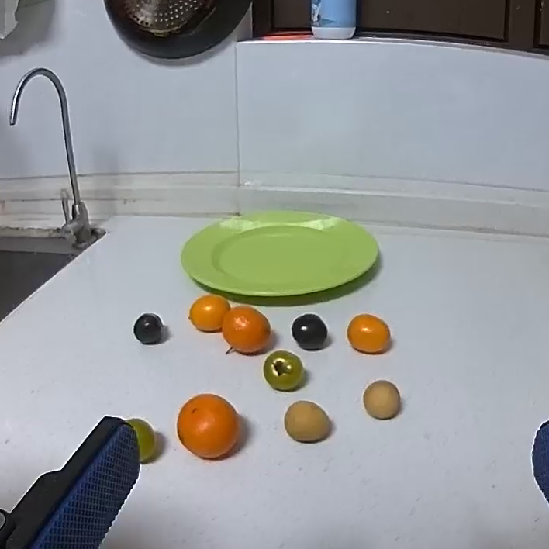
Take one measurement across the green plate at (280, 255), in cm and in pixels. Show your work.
True size ≈ 21.5 cm
Edges: (180, 257), (378, 257)
Apparent size = 378 - 180 = 198 px
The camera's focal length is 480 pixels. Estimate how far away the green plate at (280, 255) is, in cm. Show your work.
Depth = focal length × true size / apparent size = 480 × 21.5 / 198 = 52.1 cm
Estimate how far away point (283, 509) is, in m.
0.25
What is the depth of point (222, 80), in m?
0.59
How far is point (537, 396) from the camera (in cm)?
33.7
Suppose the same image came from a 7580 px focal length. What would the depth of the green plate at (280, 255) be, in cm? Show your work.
Depth = focal length × true size / apparent size = 7580 × 21.5 / 198 = 823.1 cm
